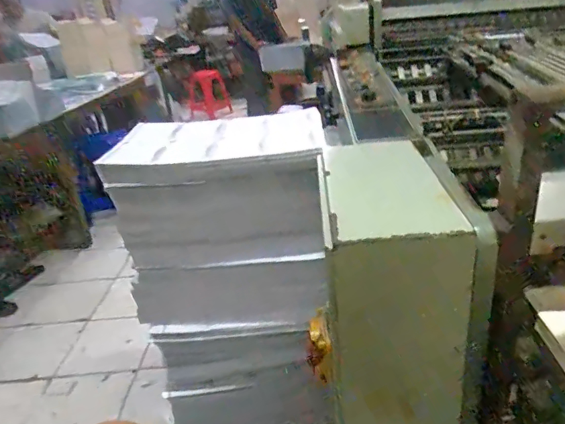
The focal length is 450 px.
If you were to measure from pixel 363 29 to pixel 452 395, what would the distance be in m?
1.01

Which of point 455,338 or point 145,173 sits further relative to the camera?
point 455,338

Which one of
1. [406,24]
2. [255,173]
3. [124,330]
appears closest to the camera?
[255,173]

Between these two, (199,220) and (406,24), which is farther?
(406,24)

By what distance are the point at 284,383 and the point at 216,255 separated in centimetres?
38.1

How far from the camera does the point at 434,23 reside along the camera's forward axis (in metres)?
1.46

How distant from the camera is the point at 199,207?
0.91 meters

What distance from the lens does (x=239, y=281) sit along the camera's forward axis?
99.9 centimetres

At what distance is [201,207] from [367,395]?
2.011 ft

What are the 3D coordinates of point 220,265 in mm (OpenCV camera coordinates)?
(-130, 113, 982)

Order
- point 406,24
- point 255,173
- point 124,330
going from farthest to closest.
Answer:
point 406,24 → point 124,330 → point 255,173

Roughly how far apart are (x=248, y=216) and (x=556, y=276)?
55.1 centimetres

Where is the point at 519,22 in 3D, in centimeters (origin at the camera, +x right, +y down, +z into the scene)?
(75.3, -60.2, 137.3)

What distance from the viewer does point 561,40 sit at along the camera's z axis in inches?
50.53

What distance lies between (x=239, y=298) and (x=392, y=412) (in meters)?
0.47

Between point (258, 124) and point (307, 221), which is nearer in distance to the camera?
point (307, 221)

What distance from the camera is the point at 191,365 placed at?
1074mm

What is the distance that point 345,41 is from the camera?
52.39 inches

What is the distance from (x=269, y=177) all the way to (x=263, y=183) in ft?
0.06

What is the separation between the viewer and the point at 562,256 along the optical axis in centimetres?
64.3

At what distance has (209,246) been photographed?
95.8 cm

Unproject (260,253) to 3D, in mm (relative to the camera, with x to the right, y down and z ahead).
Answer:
(-46, 87, 967)

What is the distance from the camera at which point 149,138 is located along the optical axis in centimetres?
105.2
